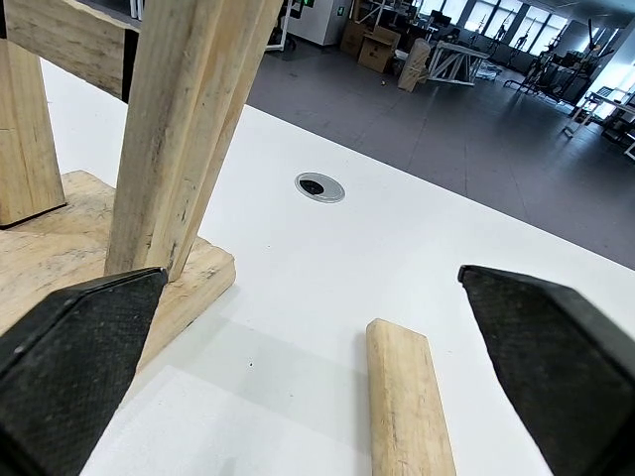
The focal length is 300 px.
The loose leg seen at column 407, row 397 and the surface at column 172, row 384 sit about 0.122 m from each other.
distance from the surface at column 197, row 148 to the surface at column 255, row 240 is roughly 0.144 m
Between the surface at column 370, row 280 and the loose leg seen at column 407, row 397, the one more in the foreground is the loose leg seen at column 407, row 397.
